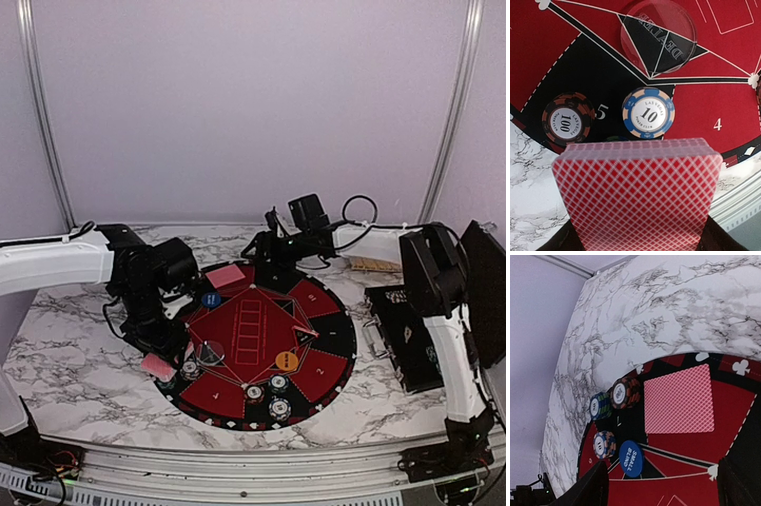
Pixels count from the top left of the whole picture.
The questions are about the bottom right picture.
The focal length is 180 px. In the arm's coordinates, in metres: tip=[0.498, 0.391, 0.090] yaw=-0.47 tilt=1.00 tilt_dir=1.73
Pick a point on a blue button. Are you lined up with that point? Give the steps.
Blue button: pixel (631, 459)
Going straight down, the gripper lands at: (718, 454)
Offset right in the picture ~ -0.114 m
Offset up in the picture ~ -0.013 m
Picture right, in the arm's axes = (cos(yaw), sin(yaw)) = (cos(-0.47), sin(-0.47)) = (0.892, -0.453)
Picture up, in the arm's axes = (-sin(yaw), cos(yaw)) = (0.453, 0.892)
Move = offset right * picture right + offset up * picture up = -0.114 * (0.892, -0.453) + (-0.013) * (0.453, 0.892) = (-0.108, 0.040) m
Target = tip + move = (0.498, 0.391) + (-0.108, 0.040) = (0.390, 0.431) m
Distance to move = sqrt((-0.108)**2 + 0.040**2) = 0.115 m
Lined up (within 0.02 m)? 0.115 >= 0.02, so no
